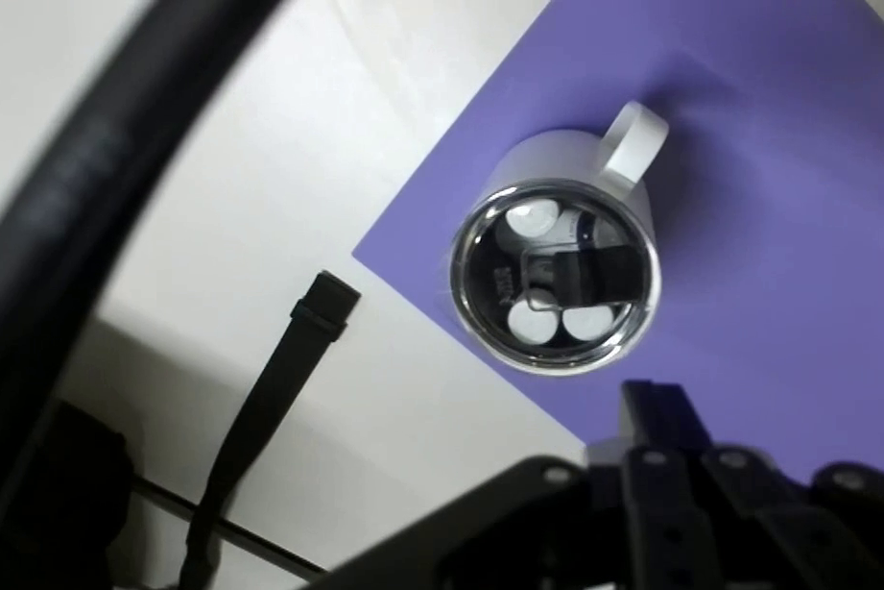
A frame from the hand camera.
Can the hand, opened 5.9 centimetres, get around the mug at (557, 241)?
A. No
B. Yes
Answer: A
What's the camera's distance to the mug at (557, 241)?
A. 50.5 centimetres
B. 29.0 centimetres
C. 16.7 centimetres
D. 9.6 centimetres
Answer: B
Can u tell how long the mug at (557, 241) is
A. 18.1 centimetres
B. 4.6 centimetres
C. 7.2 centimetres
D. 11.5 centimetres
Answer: D
